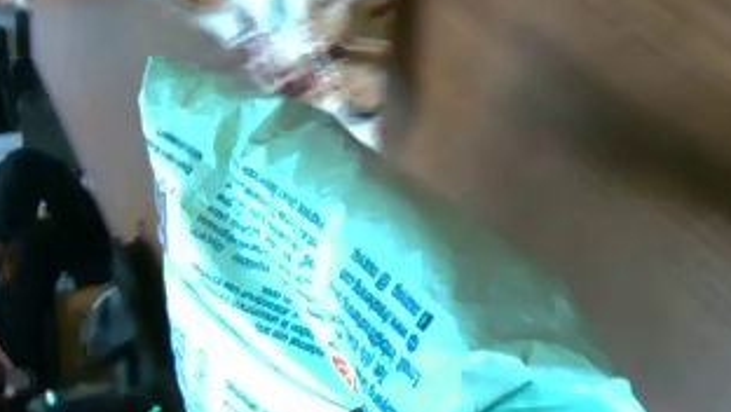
Q1. How distant is the packet at pixel x=394, y=345 from pixel x=718, y=378? Reply in plain English.
A1. In the real scene, pixel x=718, y=378 and the packet at pixel x=394, y=345 are separated by 10.4 cm, point to point.

Q2. Please tell me the depth of the packet at pixel x=394, y=345 as seen from the camera. Reply in plain English.
A2. From where the picture was taken, the packet at pixel x=394, y=345 is about 8.2 cm away.

Q3. Is pixel x=647, y=349 nearer to the camera than pixel x=223, y=197, or the other way round? Reply in plain English.
A3. Of the two, pixel x=223, y=197 and pixel x=647, y=349, the one nearest the camera is pixel x=223, y=197.

Q4. What's the range from the camera to pixel x=497, y=29? Reply in plain English.
A4. In this image, the depth of pixel x=497, y=29 is roughly 19.8 cm.

Q5. Looking at this photo, what's the depth of pixel x=483, y=111? Reply in plain English.
A5. The range from the camera to pixel x=483, y=111 is 20.8 cm.

Q6. is pixel x=174, y=55 further away than 70 cm from cam
True or false?
A6. False.

